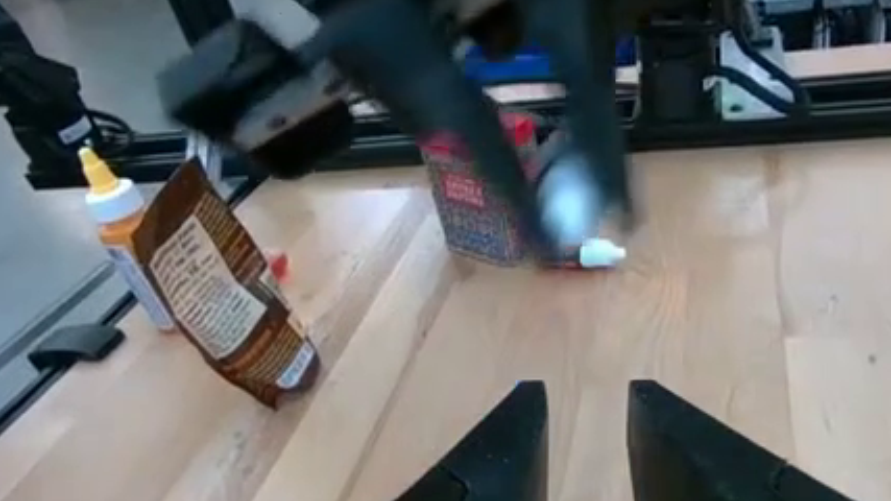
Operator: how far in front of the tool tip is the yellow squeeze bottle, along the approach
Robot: ~28.2 cm
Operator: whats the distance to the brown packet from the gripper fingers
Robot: ~26.8 cm
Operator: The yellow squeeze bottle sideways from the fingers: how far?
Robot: left 24.4 cm
